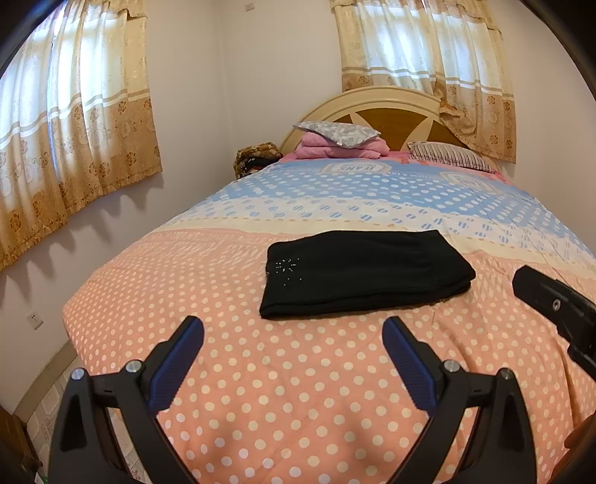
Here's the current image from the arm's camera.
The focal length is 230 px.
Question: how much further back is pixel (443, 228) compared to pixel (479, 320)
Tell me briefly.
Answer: Estimated 21.5 cm.

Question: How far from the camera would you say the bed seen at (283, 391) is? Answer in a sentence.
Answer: It's 18.8 cm away.

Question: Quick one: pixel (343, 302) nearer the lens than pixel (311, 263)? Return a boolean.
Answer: true

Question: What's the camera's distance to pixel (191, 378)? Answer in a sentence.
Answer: That's 20.1 cm.

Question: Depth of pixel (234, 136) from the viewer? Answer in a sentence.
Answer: Pixel (234, 136) sits about 192.2 cm away.

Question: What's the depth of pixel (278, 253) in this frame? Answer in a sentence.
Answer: The camera is 36.0 cm from pixel (278, 253).

